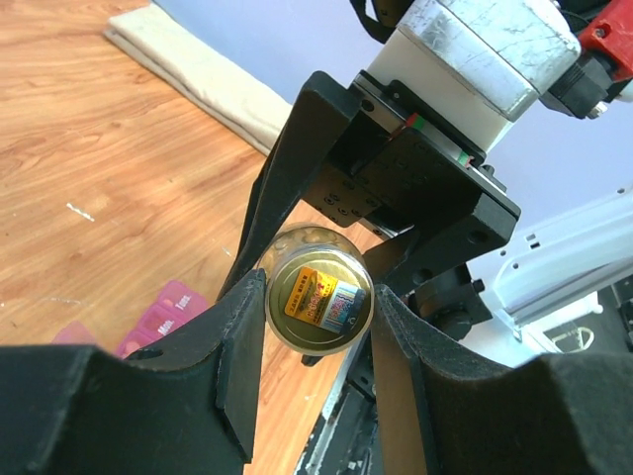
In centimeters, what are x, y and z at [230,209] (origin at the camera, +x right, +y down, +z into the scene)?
(-11.1, -3.8, 46.7)

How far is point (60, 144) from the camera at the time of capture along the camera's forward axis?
376mm

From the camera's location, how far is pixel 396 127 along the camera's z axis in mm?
155

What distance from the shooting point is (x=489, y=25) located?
0.304ft

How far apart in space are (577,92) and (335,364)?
1.222 ft

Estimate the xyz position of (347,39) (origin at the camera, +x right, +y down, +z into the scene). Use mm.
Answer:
(42, -337, 640)

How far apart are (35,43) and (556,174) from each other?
739 millimetres

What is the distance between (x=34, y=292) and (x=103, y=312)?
50mm

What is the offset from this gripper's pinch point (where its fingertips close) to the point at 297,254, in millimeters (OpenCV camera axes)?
(-8, -14, -14)

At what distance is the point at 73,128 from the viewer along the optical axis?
0.396 metres

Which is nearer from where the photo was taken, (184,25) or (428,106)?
(428,106)

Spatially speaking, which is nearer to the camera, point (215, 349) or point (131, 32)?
point (215, 349)

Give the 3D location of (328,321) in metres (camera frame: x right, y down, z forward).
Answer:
(0.002, 0.028, 0.136)

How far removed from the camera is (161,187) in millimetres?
422

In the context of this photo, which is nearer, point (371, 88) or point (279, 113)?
point (371, 88)

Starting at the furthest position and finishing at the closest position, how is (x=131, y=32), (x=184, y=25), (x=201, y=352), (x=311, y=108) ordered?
(x=184, y=25) > (x=131, y=32) > (x=311, y=108) > (x=201, y=352)

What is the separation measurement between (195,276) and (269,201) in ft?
0.798

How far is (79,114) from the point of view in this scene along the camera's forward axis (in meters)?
0.412

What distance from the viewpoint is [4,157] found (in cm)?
33.5

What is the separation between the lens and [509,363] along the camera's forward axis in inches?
25.61

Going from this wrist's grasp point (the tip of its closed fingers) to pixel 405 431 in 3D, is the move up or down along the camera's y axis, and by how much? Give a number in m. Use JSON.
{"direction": "down", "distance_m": 0.024}

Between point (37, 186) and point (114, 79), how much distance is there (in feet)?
0.667

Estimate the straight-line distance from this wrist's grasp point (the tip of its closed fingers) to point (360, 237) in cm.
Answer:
45.6

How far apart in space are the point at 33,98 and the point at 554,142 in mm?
693

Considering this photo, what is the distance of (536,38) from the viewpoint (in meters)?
0.093

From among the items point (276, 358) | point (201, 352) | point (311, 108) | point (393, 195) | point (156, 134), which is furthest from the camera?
point (156, 134)

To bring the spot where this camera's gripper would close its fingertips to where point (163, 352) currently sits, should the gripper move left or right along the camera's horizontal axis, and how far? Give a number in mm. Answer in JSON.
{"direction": "left", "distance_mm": 30}
